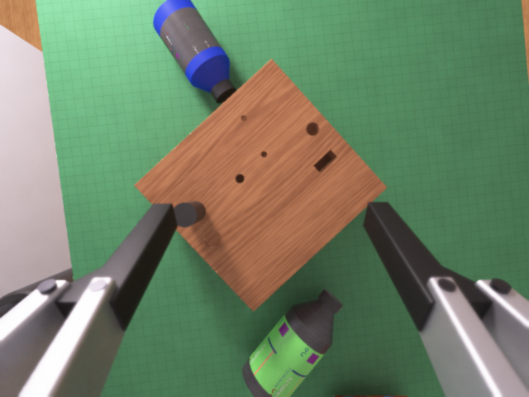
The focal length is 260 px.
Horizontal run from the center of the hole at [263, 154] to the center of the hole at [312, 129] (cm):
6.0
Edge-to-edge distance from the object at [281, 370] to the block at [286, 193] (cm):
4.6
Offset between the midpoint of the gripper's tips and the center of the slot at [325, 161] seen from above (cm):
8.2
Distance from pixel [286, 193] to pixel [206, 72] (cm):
17.1
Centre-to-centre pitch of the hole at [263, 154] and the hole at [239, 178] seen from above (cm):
3.7
